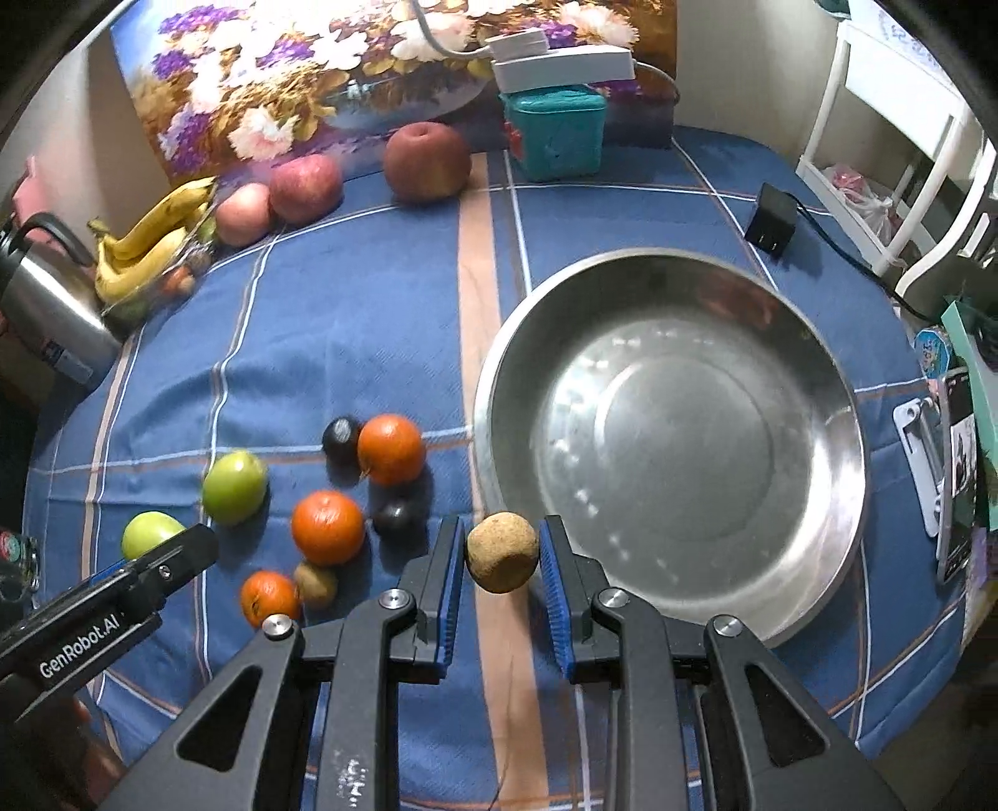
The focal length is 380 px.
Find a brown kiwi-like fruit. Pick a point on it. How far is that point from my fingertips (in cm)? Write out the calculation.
Where the fingertips would meet: pixel (500, 534), depth: about 12.9 cm
Brown kiwi-like fruit: pixel (503, 553), depth: about 10.3 cm
Forward = object depth - fingertip depth = 10.3 - 12.9 = -2.6 cm
Right of the fingertips: about 0.0 cm
Down from the fingertips: about -0.2 cm
Straight-line distance = sqrt(forward^2 + right^2 + down^2) = sqrt((-2.6)^2 + 0.0^2 + (-0.2)^2) = 2.6 cm
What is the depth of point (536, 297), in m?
0.20
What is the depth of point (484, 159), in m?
0.32
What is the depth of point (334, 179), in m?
0.29
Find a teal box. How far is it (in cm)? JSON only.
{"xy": [556, 131], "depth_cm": 24.4}
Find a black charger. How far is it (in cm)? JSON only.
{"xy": [772, 222], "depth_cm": 21.8}
